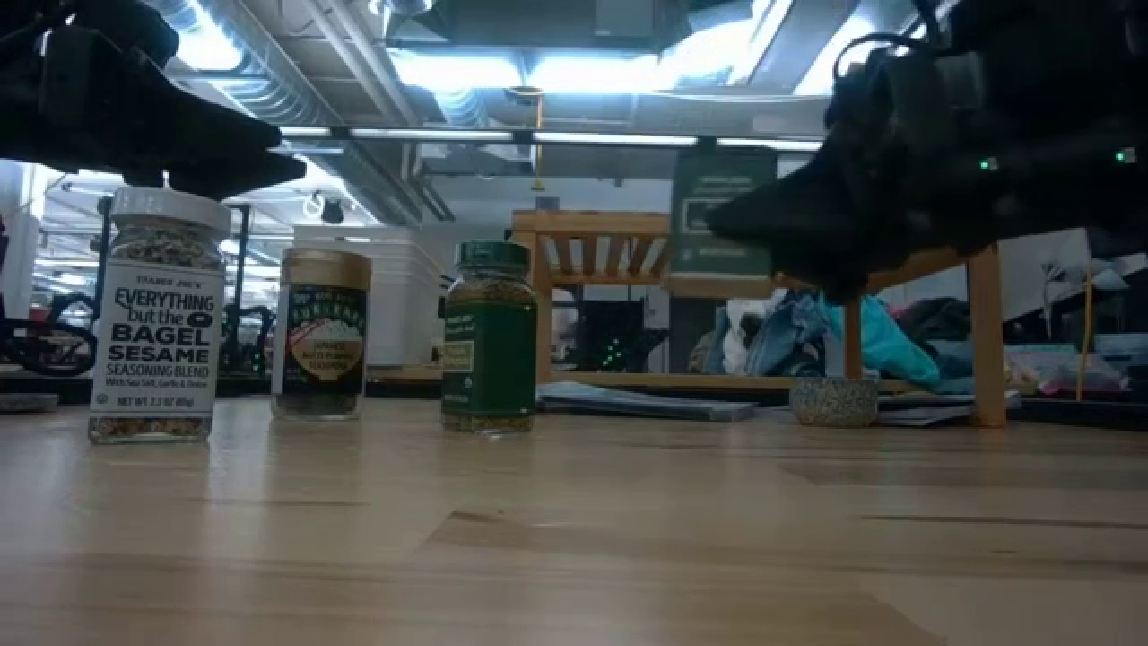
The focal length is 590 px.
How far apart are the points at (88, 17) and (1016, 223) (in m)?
0.537
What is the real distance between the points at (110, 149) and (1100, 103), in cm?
51.8
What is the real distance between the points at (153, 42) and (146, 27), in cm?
1.4
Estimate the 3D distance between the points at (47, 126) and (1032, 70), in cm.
49.3
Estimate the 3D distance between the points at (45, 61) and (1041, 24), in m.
0.494
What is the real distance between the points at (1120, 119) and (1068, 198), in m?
0.050
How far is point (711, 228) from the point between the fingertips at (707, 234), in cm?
1.8
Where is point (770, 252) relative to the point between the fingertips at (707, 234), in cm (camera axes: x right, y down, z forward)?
3.8, 1.0, 0.5
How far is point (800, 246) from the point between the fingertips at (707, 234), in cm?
5.7
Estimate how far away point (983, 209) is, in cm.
29.2
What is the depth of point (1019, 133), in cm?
29.7
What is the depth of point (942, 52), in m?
0.298
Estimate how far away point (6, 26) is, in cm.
35.3
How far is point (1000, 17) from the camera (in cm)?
30.1
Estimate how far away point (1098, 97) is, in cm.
29.7
